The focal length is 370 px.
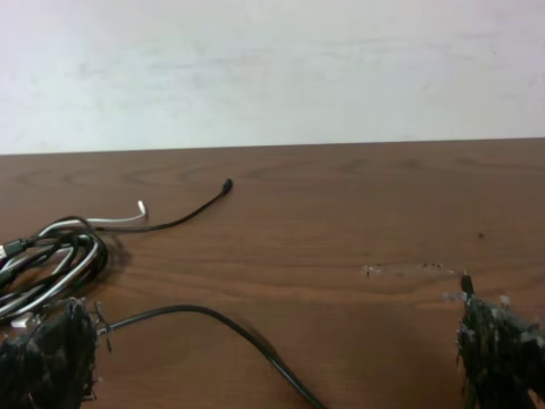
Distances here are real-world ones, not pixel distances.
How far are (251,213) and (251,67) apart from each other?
0.754 feet

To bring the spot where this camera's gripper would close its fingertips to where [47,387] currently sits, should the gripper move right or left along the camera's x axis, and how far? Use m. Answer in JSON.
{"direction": "left", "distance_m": 0.047}

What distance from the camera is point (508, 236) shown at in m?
0.371

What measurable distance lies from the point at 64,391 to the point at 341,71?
0.520m

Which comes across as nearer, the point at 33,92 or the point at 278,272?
the point at 278,272

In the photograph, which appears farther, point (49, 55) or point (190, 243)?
point (49, 55)

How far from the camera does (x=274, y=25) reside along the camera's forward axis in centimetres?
50.6

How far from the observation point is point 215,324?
30.8cm

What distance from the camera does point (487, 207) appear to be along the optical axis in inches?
16.34

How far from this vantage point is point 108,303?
1.114 ft

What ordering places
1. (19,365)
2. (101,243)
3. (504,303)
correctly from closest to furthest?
1. (19,365)
2. (504,303)
3. (101,243)

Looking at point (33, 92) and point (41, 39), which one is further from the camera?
point (33, 92)

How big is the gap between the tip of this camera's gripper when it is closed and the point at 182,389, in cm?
20.3

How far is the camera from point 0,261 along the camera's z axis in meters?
0.368

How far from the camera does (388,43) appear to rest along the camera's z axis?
0.499 metres

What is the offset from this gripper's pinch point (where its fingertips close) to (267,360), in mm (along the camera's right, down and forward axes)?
(-3, 83, 181)

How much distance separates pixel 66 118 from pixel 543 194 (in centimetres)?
71.3

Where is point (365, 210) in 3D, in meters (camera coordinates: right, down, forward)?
(0.108, 0.007, 0.432)

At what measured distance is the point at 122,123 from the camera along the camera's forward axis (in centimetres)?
61.6

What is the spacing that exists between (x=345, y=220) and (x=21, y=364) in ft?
1.227

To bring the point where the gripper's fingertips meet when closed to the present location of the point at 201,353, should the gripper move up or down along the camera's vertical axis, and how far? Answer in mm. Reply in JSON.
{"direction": "down", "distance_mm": 82}

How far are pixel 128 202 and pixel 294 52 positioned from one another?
0.310 meters

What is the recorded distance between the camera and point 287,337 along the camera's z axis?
29.1cm

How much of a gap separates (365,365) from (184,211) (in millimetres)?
286

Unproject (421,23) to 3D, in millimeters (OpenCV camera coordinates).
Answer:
(197, -239, 483)

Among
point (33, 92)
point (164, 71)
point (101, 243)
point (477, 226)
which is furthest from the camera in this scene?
point (33, 92)

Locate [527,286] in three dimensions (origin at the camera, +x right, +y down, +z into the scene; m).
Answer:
(0.218, 0.070, 0.314)
